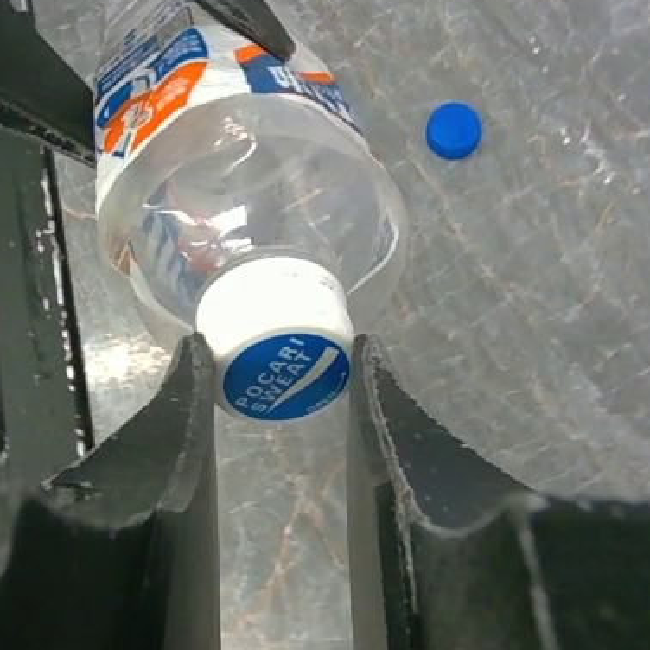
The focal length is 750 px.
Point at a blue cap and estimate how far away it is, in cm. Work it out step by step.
Position in the image: (452, 130)
Edge pixels: (453, 102), (453, 158)
Apparent span = 158 − 102 = 56 px
True span ≈ 3.2 cm
Distance = focal length × true span ÷ apparent span = 750 × 3.2 ÷ 56 = 42.9 cm
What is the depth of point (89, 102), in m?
0.211
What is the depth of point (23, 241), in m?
0.421
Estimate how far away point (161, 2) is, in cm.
20.1
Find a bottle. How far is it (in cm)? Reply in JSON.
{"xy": [249, 203], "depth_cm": 15.7}
